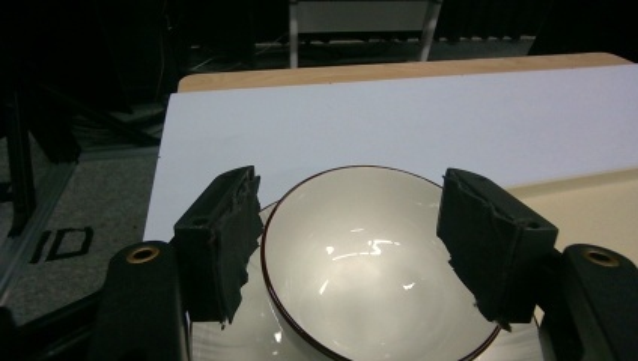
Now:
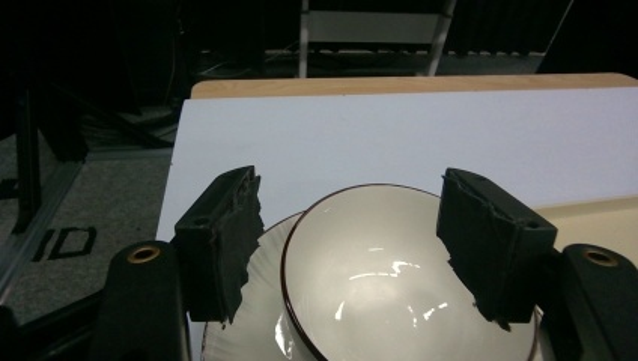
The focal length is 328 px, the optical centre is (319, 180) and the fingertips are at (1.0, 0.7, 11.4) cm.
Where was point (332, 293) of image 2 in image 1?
[315, 274]
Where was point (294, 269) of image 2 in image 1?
[275, 254]
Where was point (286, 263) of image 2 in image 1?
[266, 249]
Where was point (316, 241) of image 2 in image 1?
[298, 223]
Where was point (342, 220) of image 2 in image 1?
[324, 201]
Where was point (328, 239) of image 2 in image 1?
[311, 222]
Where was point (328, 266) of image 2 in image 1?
[311, 248]
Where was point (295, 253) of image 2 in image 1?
[276, 237]
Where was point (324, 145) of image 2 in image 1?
[311, 132]
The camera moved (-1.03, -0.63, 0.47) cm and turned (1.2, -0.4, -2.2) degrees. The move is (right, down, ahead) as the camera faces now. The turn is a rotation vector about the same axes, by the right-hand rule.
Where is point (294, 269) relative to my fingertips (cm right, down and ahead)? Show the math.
Match in image 1: (275, 254)
Lens distortion: small
Without the rotation = (275, 254) rotated by (-1.2, 0.4, 2.2) degrees = (274, 259)
Shift in x = 274 − 294 = -20 px
Pixels from centre = 274 − 319 = -45 px
Depth = (focal length × move right − pixels from centre × move ahead) ÷ shift = (328 × (-1.03) − (-45) × 0.47) ÷ (-20) = (-337.84 − (-21.15)) ÷ (-20) = -316.69 ÷ (-20) = 15.8 cm
Right of the camera = (x − centre x) × depth ÷ focal length = (294 − 319) × 15.8 ÷ 328 = -1.2 cm
Down from the camera = (y − centre y) × depth ÷ focal length = (269 − 180) × 15.8 ÷ 328 = 4.3 cm
From the fingertips = (right, down, depth) − fingertips = (-1.2, 4.3, 15.8) − (1.0, 0.7, 11.4) = (-2.2, 3.6, 4.4) cm
Would the fingertips close on that exact spot? no
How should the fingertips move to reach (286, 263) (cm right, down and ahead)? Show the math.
Match in image 1: (266, 249)
Lens distortion: small
Without the rotation = (266, 249) rotated by (-1.2, 0.4, 2.2) degrees = (265, 254)
Shift in x = 265 − 286 = -21 px
Pixels from centre = 265 − 319 = -54 px
Depth = (focal length × move right − pixels from centre × move ahead) ÷ shift = (328 × (-1.03) − (-54) × 0.47) ÷ (-21) = (-337.84 − (-25.38)) ÷ (-21) = -312.46 ÷ (-21) = 14.9 cm
Right of the camera = (x − centre x) × depth ÷ focal length = (286 − 319) × 14.9 ÷ 328 = -1.5 cm
Down from the camera = (y − centre y) × depth ÷ focal length = (263 − 180) × 14.9 ÷ 328 = 3.8 cm
From the fingertips = (right, down, depth) − fingertips = (-1.5, 3.8, 14.9) − (1.0, 0.7, 11.4) = (-2.5, 3.1, 3.5) cm
Would the fingertips close on that exact spot? no
